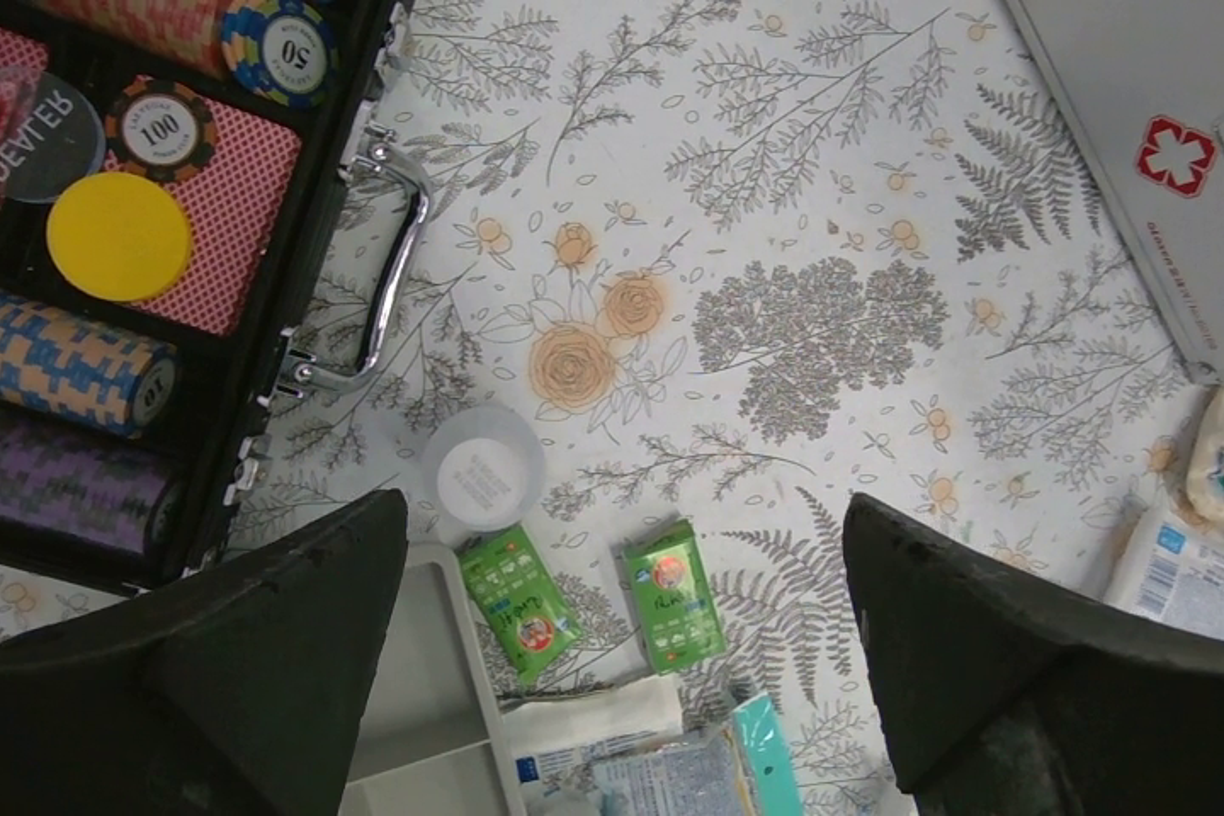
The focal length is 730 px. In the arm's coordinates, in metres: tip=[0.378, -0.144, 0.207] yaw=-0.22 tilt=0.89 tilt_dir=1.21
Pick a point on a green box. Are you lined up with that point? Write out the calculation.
Green box: pixel (682, 633)
Spot straight below the gripper: (555, 458)
Gap right in the image ≈ 0.057 m
Gap up in the image ≈ -0.080 m
Image right, in the arm's axes = (cos(yaw), sin(yaw)) = (cos(-0.22), sin(-0.22)) = (0.976, -0.218)
Image up, in the arm's axes = (-sin(yaw), cos(yaw)) = (0.218, 0.976)
Move = gap right × image right + gap up × image up = 0.057 × (0.976, -0.218) + (-0.080) × (0.218, 0.976) = (0.038, -0.091) m
Goal = tip + move = (0.378, -0.144) + (0.038, -0.091) = (0.416, -0.235) m
Distance to move = √(0.038² + (-0.091)²) = 0.099 m
Lined up (within 0.02 m)? 0.099 ≥ 0.02, so no
